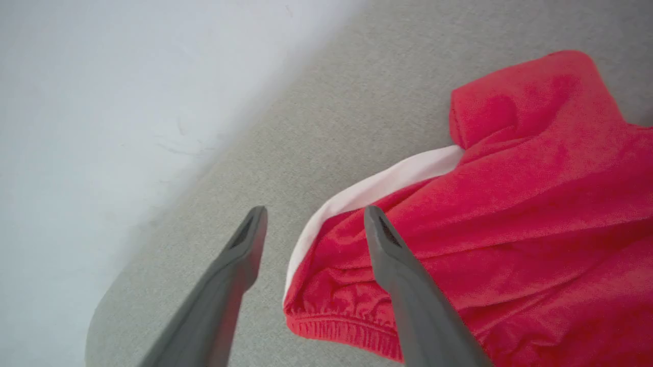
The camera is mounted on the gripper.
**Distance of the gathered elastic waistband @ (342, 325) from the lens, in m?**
around 0.165 m

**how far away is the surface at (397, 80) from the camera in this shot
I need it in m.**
around 0.242 m

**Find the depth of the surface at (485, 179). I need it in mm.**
around 158 mm

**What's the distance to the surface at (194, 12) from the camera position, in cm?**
around 28.4 cm

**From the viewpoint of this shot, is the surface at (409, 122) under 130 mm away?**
no

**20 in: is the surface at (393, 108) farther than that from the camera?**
no

